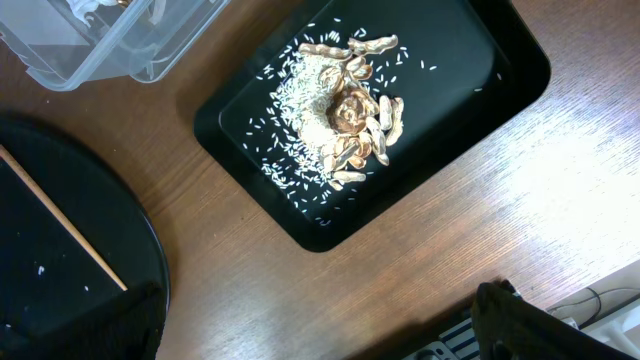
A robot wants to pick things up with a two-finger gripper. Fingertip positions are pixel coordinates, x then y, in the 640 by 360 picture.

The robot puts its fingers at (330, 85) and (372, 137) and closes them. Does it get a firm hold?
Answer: Yes

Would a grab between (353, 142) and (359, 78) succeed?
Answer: Yes

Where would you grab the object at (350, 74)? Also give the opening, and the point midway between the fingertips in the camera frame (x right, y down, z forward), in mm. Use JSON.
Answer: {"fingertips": [[320, 126], [374, 86]], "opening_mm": 62, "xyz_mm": [28, -68, 307]}

